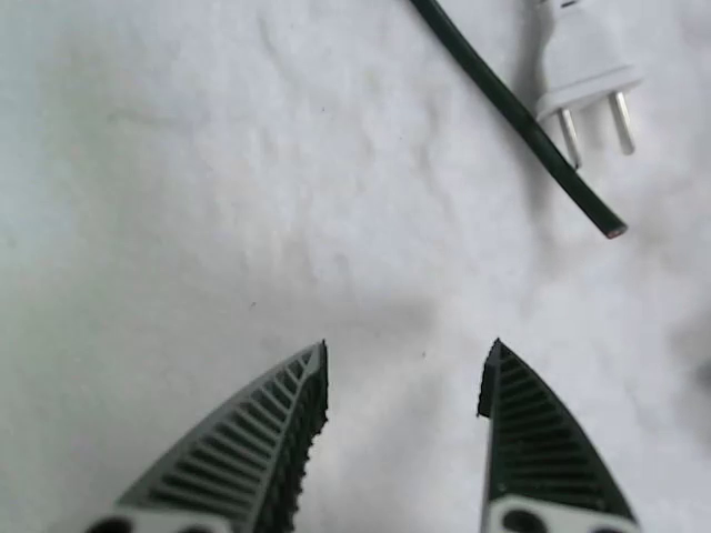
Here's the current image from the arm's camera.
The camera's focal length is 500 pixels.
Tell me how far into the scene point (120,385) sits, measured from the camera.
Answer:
Roughly 16.2 cm
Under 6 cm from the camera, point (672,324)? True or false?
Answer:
False
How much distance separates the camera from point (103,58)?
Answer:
Roughly 14.9 cm
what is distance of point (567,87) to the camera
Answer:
Roughly 11.9 cm
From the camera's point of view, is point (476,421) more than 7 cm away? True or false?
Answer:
True
